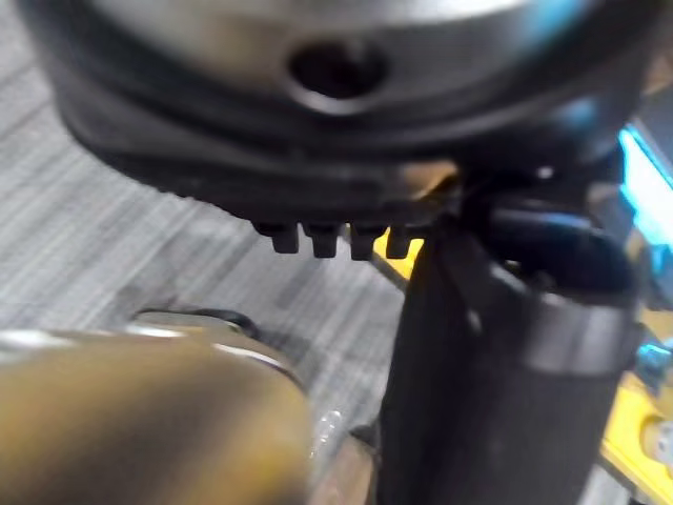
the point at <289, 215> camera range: 7.7 cm
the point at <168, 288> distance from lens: 55.2 cm
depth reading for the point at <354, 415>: 62.0 cm
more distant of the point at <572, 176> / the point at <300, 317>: the point at <300, 317>
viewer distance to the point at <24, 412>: 12.0 cm
